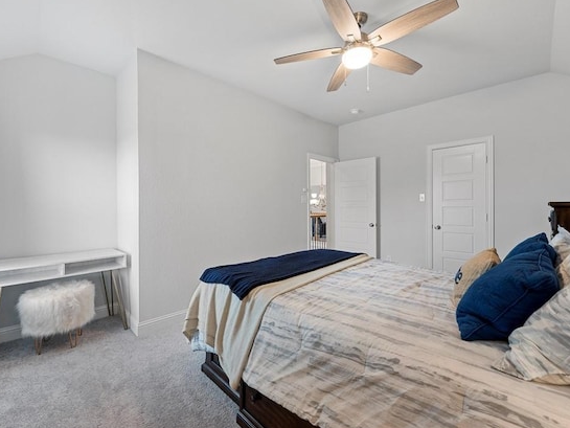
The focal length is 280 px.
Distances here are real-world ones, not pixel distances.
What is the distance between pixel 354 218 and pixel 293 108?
2088 millimetres

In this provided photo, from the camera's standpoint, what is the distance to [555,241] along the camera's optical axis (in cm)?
172

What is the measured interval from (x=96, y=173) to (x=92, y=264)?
992 mm

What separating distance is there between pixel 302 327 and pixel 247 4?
2.21 m

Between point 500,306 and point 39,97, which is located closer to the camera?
point 500,306

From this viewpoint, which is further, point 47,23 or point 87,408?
point 47,23

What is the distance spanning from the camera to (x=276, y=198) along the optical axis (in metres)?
3.98

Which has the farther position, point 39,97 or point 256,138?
point 256,138

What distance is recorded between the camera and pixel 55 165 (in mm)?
2684

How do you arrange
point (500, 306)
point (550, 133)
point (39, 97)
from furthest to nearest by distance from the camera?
point (550, 133) > point (39, 97) > point (500, 306)

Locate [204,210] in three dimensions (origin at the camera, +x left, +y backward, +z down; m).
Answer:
(0.91, -3.10, -0.04)

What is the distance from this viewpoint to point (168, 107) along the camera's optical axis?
9.13ft

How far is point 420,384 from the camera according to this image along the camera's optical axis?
991mm

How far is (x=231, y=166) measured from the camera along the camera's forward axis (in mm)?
3370

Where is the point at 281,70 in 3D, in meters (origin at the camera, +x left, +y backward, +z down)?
(0.04, -3.01, -1.56)

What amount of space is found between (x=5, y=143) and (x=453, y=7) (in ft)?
11.9

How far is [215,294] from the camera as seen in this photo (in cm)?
185

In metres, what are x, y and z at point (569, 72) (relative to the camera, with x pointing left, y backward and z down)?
(-2.94, -3.01, -1.47)

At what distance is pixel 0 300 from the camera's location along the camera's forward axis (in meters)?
2.35

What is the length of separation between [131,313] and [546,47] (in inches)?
185

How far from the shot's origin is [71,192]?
2.79 metres

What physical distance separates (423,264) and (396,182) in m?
1.28

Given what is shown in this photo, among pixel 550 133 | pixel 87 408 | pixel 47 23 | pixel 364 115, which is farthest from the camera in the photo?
pixel 364 115
